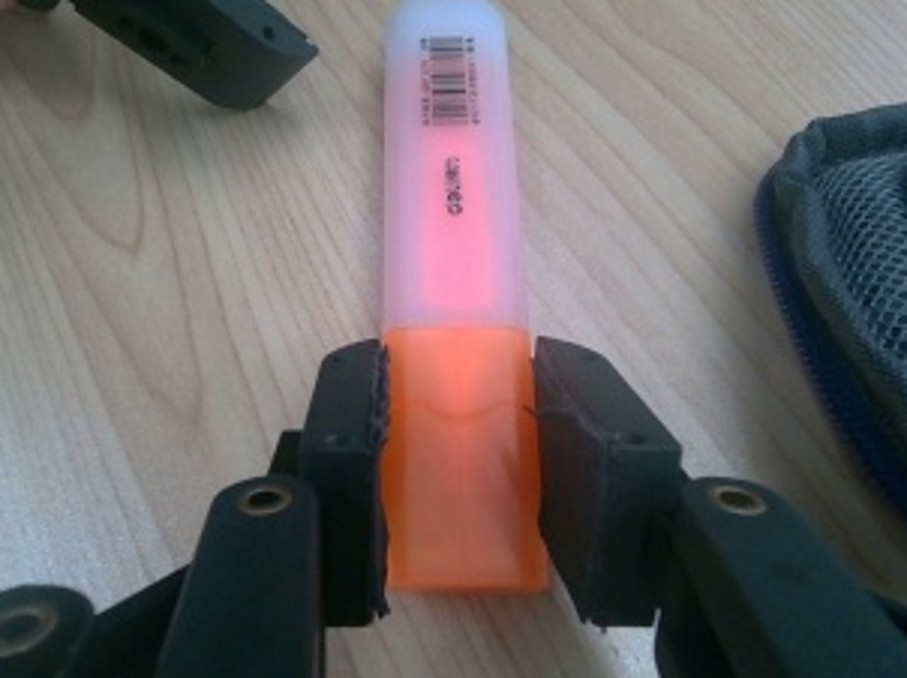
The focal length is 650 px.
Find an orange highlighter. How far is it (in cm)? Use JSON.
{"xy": [461, 451], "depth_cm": 8.9}
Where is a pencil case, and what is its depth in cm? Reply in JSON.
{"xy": [899, 187], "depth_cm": 11.0}
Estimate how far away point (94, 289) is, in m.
0.13
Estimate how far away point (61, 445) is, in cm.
11.5
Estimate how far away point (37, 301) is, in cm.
12.6
